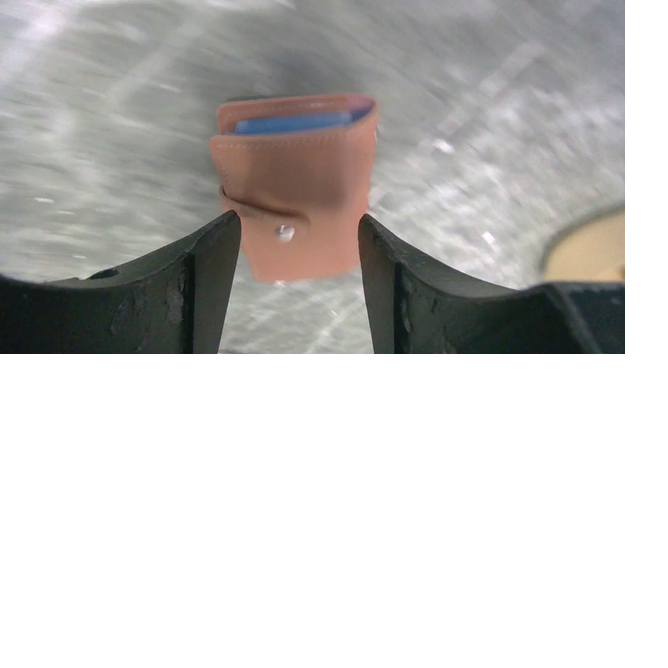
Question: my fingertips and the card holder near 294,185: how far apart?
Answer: 1.5 cm

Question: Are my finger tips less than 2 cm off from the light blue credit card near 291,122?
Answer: no

